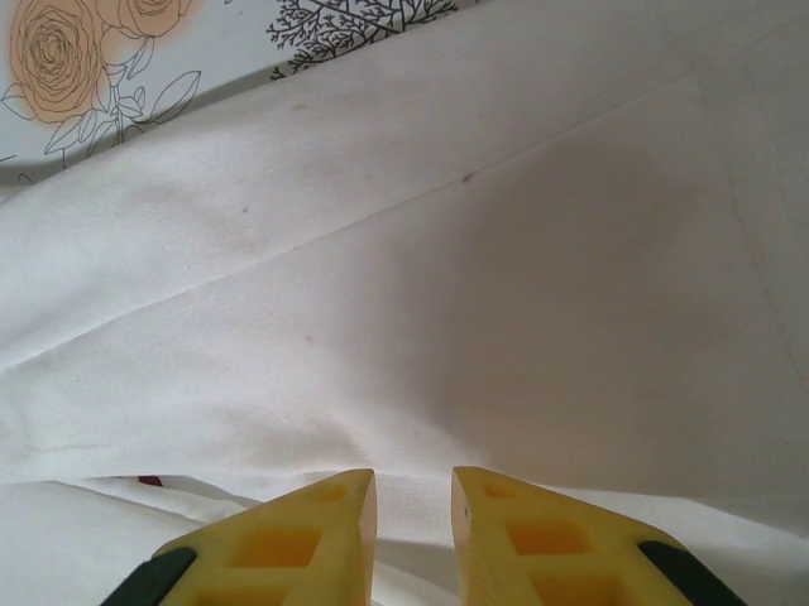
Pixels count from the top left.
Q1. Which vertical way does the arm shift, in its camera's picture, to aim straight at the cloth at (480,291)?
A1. up

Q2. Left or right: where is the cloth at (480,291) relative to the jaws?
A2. right

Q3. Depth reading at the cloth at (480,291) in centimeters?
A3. 11.4

